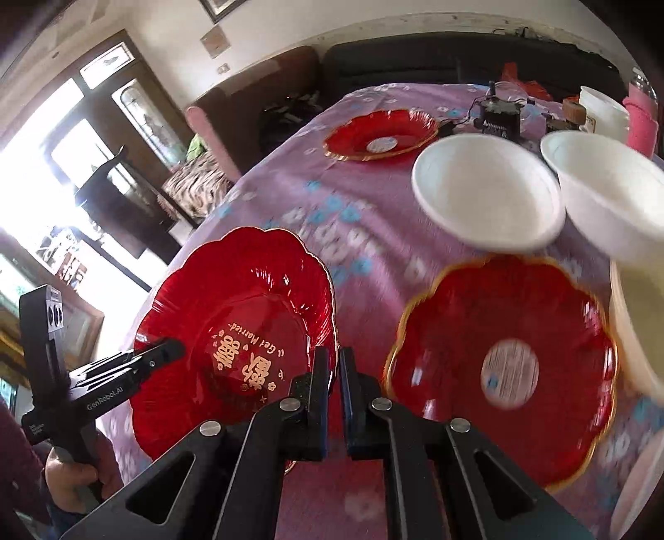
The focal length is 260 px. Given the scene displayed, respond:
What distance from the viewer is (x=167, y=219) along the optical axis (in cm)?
239.0

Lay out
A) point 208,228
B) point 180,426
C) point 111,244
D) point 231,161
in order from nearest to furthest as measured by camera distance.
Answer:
point 180,426 → point 208,228 → point 231,161 → point 111,244

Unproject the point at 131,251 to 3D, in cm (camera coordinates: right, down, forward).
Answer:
(-236.7, -41.2, 238.0)

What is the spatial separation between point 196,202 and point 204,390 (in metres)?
1.930

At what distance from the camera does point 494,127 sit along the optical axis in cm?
22.9

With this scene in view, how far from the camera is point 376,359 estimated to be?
0.560 feet

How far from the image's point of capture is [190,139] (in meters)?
2.503

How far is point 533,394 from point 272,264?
22.3cm

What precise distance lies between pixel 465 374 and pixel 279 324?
0.148m

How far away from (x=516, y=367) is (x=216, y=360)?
0.240 m

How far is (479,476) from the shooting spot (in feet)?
0.143

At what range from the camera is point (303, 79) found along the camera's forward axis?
1.186 metres

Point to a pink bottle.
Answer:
(641, 120)

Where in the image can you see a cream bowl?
(635, 332)

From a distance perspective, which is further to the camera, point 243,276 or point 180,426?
point 243,276

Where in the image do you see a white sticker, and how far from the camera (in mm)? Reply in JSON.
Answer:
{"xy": [502, 365], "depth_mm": 134}

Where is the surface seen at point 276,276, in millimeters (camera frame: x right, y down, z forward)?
(-43, -9, 213)

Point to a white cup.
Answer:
[601, 109]

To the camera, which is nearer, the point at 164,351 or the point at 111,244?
the point at 164,351

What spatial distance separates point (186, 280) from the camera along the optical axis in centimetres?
22.1

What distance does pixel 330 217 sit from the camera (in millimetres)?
265
